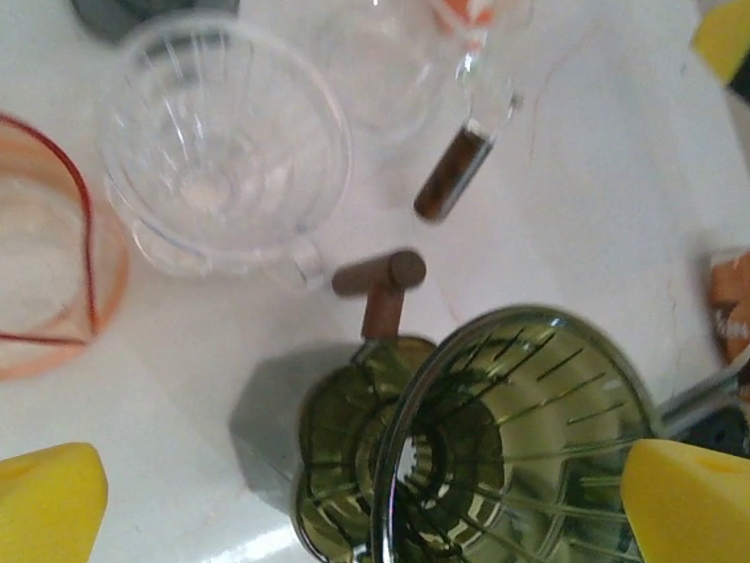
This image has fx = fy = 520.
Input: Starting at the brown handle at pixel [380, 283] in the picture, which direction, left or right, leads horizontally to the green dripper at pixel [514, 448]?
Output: right
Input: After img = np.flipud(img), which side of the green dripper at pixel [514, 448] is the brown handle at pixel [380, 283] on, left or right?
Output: left
